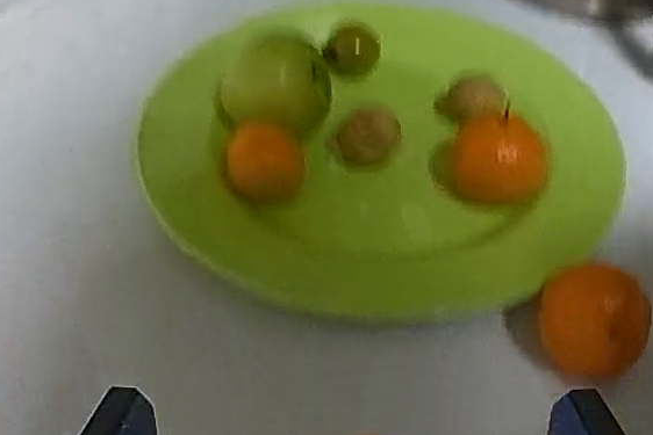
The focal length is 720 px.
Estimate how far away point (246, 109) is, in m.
0.31
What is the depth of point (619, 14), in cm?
43.2
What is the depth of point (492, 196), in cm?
29.3
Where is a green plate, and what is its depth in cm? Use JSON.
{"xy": [375, 241], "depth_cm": 29.1}
